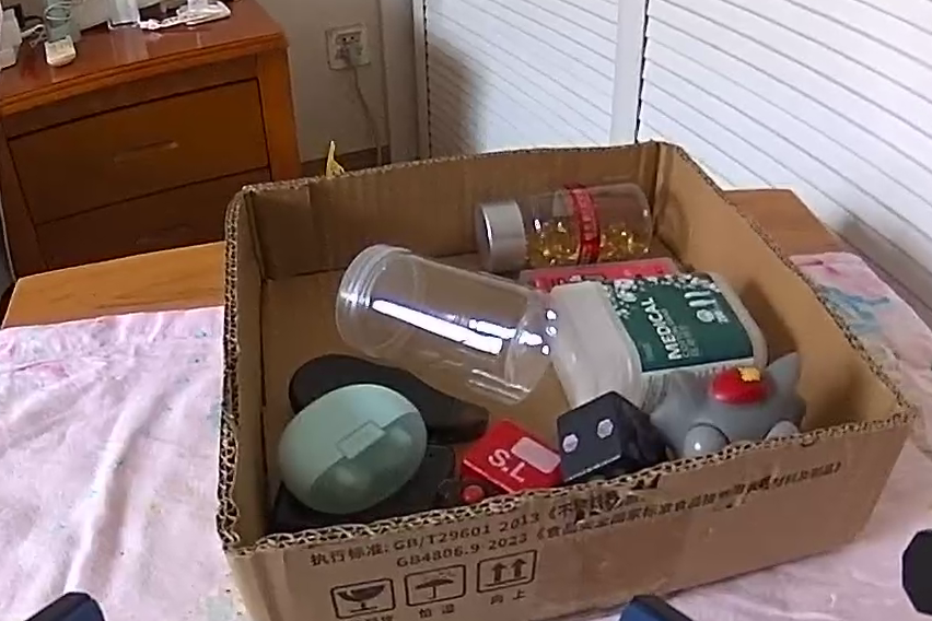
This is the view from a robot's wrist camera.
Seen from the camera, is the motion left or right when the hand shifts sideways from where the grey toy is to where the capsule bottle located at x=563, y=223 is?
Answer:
left
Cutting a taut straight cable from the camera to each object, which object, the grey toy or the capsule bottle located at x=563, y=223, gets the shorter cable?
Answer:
the grey toy
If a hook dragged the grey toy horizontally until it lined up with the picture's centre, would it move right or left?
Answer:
left
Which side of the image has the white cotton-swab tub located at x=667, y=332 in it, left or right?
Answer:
right
